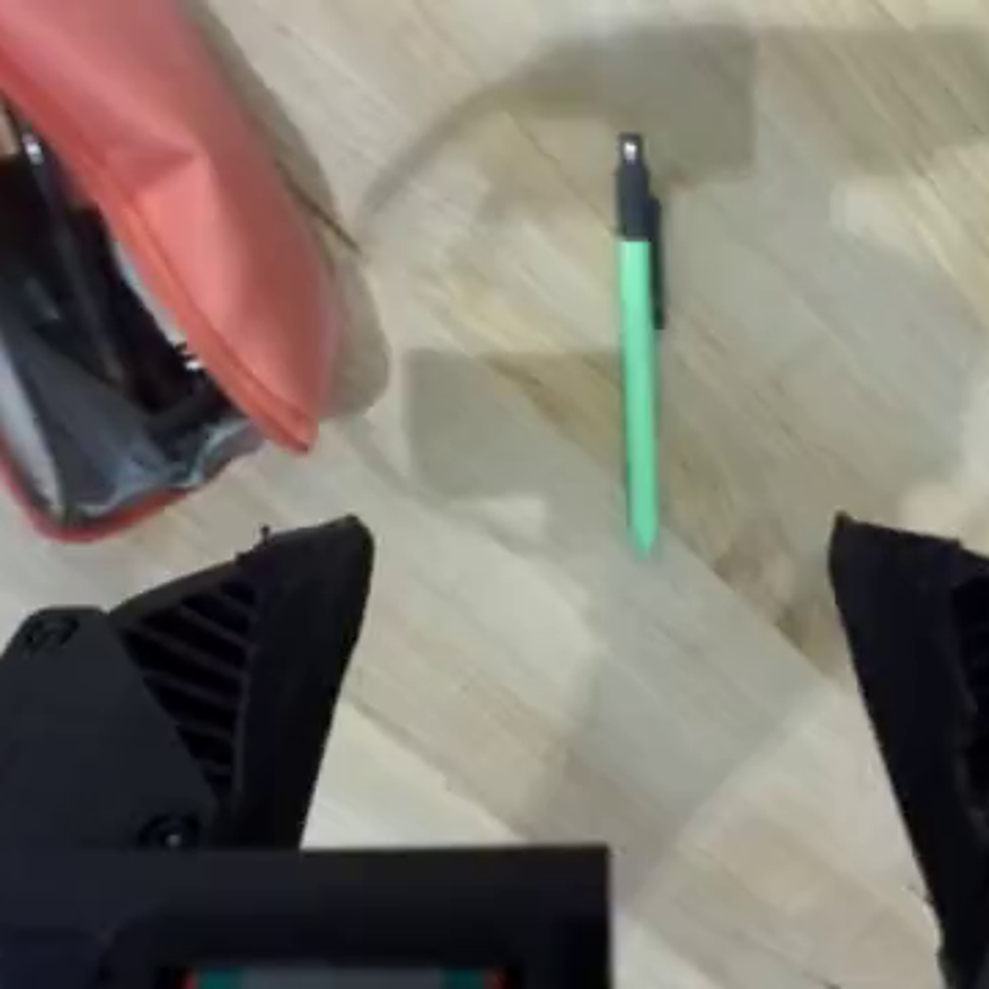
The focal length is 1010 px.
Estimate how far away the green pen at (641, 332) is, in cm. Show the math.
Physical span ≈ 14.3 cm
Opposite edges: (635, 135), (648, 552)
Span in the image = √((648 − 635)² + (552 − 135)²) = 417 px
Distance = focal length × physical span ÷ span in the image = 1010 × 14.3 ÷ 417 = 34.6 cm
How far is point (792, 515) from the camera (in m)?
0.37
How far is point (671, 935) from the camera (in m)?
0.43
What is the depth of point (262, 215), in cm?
27.3
